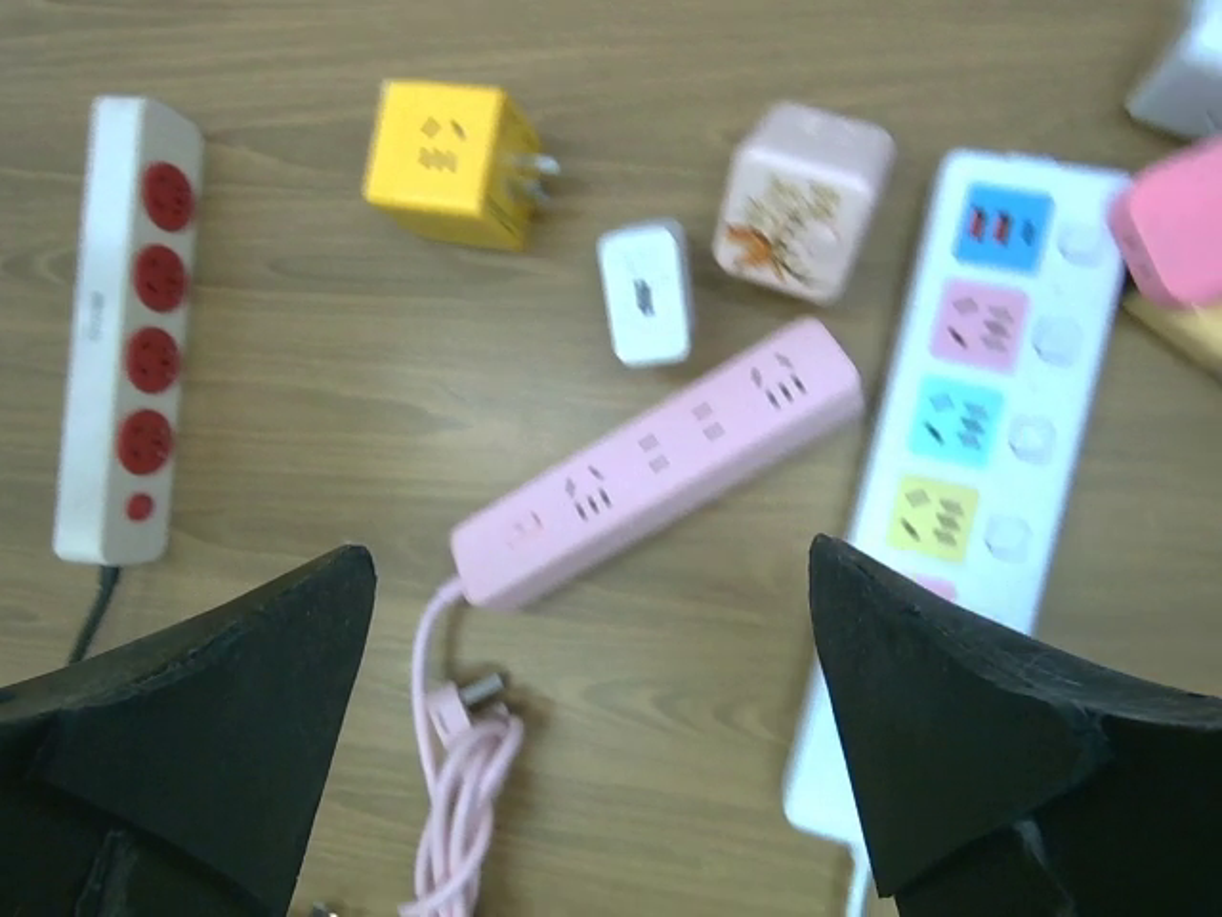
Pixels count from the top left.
Which is safer from a crop that removes the top part of the photo, the pink power strip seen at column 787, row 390 or the yellow cube socket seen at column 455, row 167? Answer: the pink power strip
If the robot clears objects from right to left in the image, which does it pick first, the pink power strip or the white plug block seen at column 146, row 151? Answer: the pink power strip
Between the pale pink adapter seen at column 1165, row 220 and the pink power strip, which has the smaller pixel column number, counting from the image's left edge: the pale pink adapter or the pink power strip? Answer: the pink power strip
Is the pale pink adapter closer to the left or right edge of the photo? Answer: right
Suppose the picture is mirrored top-to-bottom. Is the yellow cube socket then to the left or right of the white plug block seen at column 146, row 151? Answer: right
